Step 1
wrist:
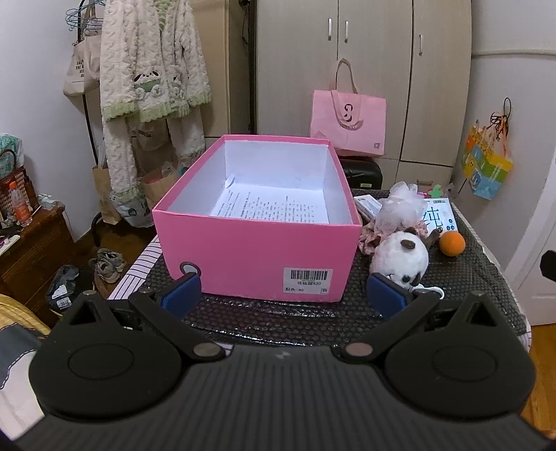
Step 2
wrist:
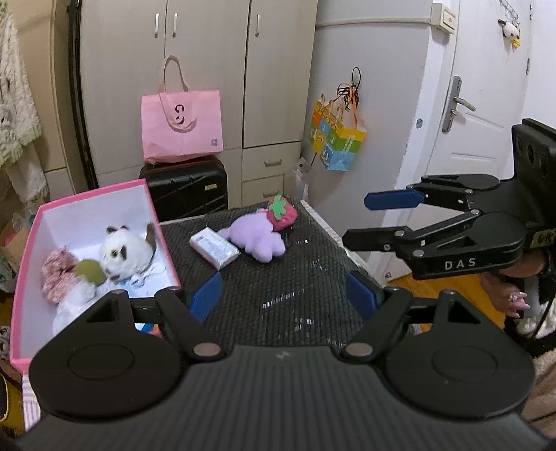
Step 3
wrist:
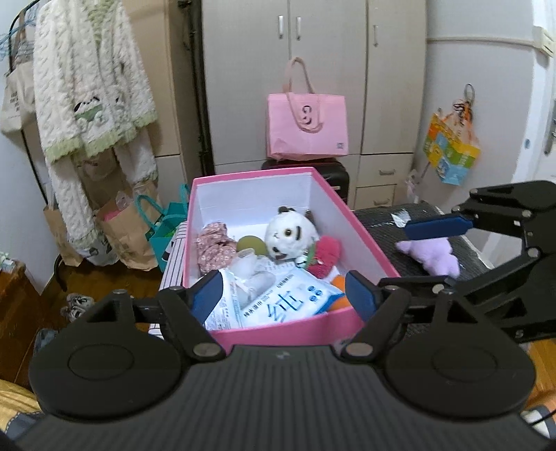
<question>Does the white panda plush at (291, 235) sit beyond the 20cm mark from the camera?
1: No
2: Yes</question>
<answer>2</answer>
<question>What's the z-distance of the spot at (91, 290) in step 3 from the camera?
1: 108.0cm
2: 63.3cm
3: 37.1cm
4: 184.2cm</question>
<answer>1</answer>
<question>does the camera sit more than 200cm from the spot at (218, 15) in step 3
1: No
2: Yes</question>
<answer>1</answer>
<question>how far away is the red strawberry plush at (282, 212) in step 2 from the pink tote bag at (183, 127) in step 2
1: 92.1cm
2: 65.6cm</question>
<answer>2</answer>
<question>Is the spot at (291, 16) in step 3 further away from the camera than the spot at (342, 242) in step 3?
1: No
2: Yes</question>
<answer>2</answer>
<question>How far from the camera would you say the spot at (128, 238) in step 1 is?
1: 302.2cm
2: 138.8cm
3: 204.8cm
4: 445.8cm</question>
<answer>2</answer>
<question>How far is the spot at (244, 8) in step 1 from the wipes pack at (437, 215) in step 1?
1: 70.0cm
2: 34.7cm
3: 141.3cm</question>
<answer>3</answer>
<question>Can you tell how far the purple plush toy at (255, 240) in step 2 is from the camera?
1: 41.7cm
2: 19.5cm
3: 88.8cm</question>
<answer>1</answer>
